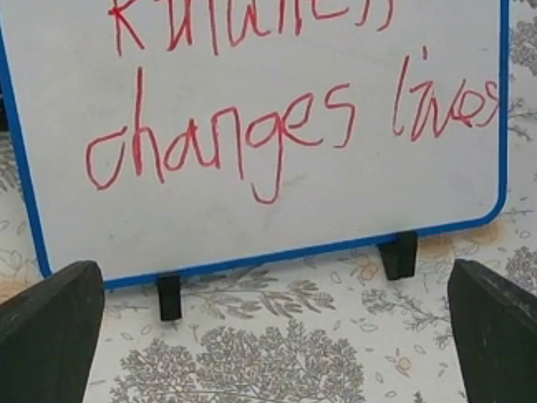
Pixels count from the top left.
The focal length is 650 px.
Right now, the whiteboard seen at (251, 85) is 242 millimeters from the gripper tips.
